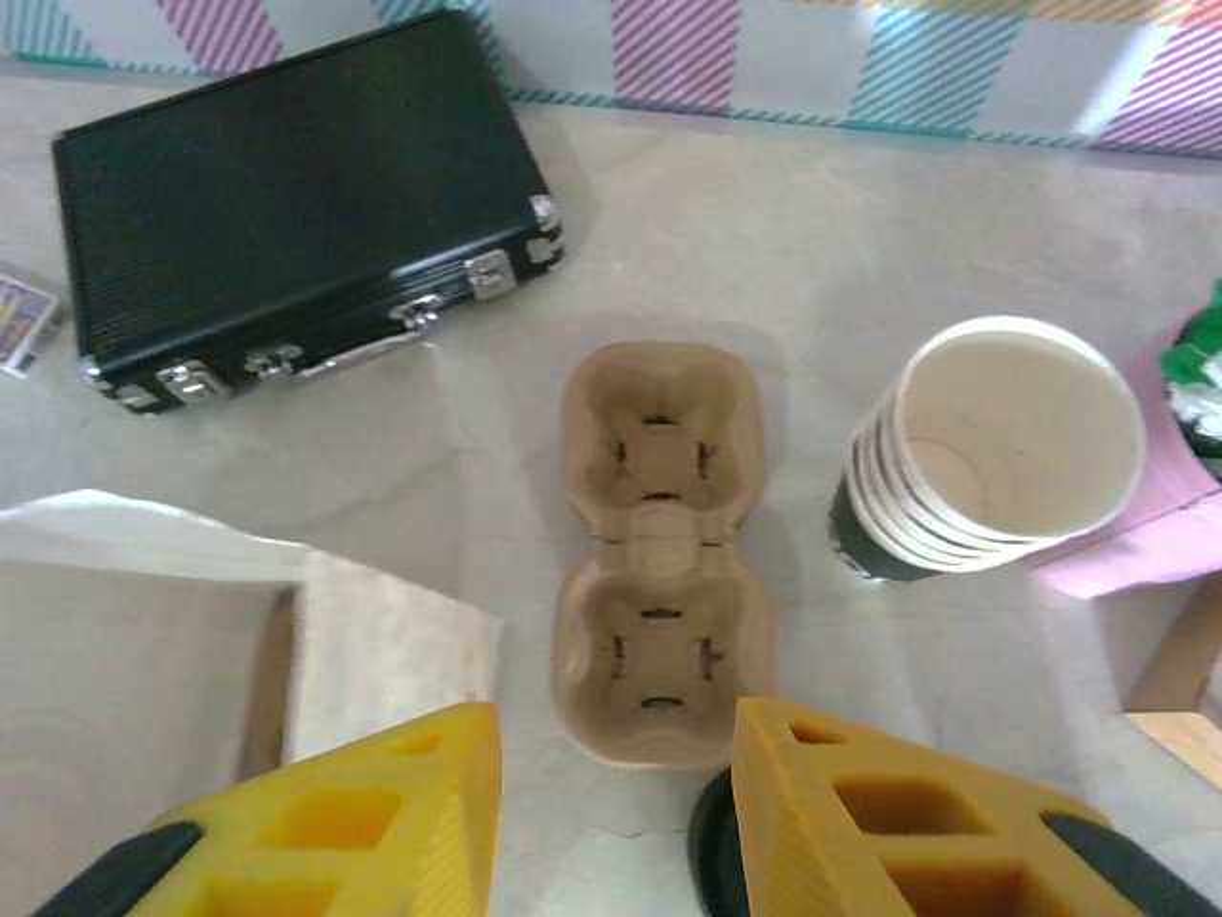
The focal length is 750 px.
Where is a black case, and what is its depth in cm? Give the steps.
Position in the image: (289, 201)
Opposite edges: (71, 291), (526, 144)
Span in pixels = √((526 − 71)² + (291 − 144)²) = 478 px
True span ≈ 29.2 cm
Distance = focal length × true span ÷ span in pixels = 750 × 29.2 ÷ 478 = 45.8 cm
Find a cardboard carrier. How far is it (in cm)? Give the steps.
Position in the image: (659, 554)
Opposite edges: (663, 342), (663, 767)
Span in pixels = 767 − 342 = 425 px
True span ≈ 21.4 cm
Distance = focal length × true span ÷ span in pixels = 750 × 21.4 ÷ 425 = 37.8 cm
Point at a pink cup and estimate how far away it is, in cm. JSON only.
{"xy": [1146, 545], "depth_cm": 33.8}
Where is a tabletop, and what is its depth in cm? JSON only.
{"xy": [841, 230], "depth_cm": 51.1}
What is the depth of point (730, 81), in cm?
54.2
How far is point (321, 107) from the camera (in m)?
0.492
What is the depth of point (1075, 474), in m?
0.282
